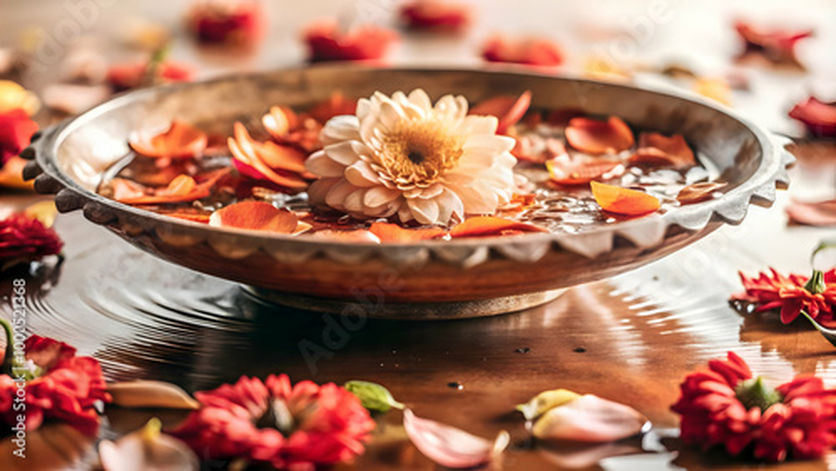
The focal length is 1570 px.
- If you measured straight from the spot at pixel (184,306) to the flower center located at (420,152) with a ruler, what would you get? Roughly is fine. Spell it out.
- eleven centimetres
- Depth of the bowl pedestal base located at (408,306) from the viewer? Roughly is fine. Spell it out.
- fifty-nine centimetres
- Nearer to camera: the spot at pixel (584,89), or the scattered petal on table located at (589,421)?
- the scattered petal on table located at (589,421)
- distance from camera to the flower center located at (420,152)? Roughly is fine. Spell it out.
- sixty-one centimetres
- what depth is the white dahlia flower located at (413,161) at
Roughly is fine. Spell it out.
- sixty-one centimetres
- What depth does the camera see the brass bowl located at (433,259) at? Roughly is fine. Spell it out.
- fifty-one centimetres
